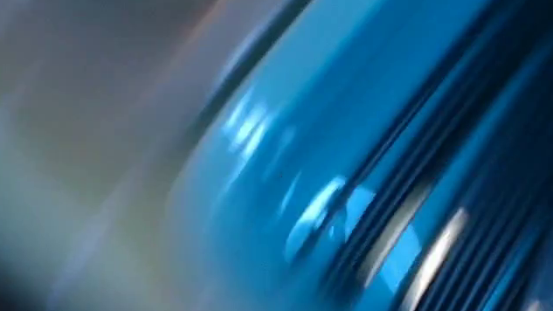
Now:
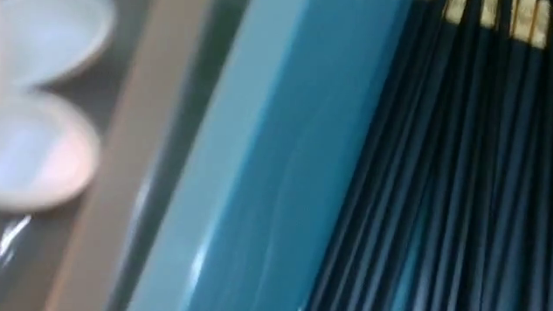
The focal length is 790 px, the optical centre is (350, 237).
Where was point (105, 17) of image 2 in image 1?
out of view
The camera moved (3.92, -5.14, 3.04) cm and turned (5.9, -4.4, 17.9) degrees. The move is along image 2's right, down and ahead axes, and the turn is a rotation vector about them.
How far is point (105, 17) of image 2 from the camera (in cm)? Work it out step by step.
Same point in image 1: out of view, so can't triangulate
Depth ≈ 31.0 cm
